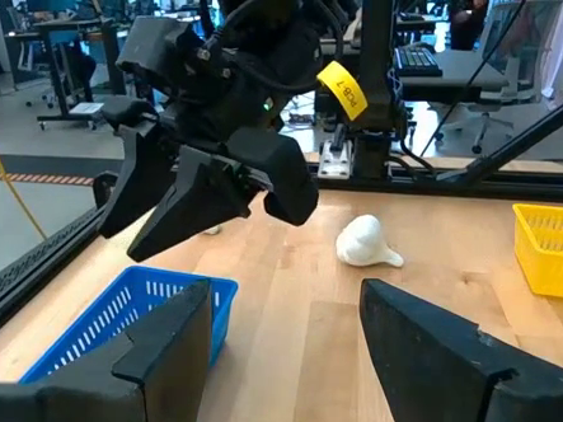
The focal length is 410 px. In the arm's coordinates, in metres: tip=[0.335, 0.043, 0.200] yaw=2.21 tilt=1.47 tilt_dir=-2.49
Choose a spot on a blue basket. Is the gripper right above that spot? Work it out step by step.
Blue basket: pixel (132, 290)
Where the gripper would land: below the image
Gap right in the image ≈ -0.131 m
Gap up in the image ≈ 0.238 m
Image right, in the arm's axes = (cos(yaw), sin(yaw)) = (cos(2.21), sin(2.21)) = (-0.597, 0.803)
Image up, in the arm's axes = (-sin(yaw), cos(yaw)) = (-0.803, -0.597)
Move = gap right * image right + gap up * image up = -0.131 * (-0.597, 0.803) + 0.238 * (-0.803, -0.597) = (-0.113, -0.247) m
Goal = tip + move = (0.335, 0.043) + (-0.113, -0.247) = (0.222, -0.204) m
Distance to move = sqrt((-0.113)^2 + (-0.247)^2) = 0.272 m
Lined up (within 0.02 m)? 0.272 >= 0.02, so no
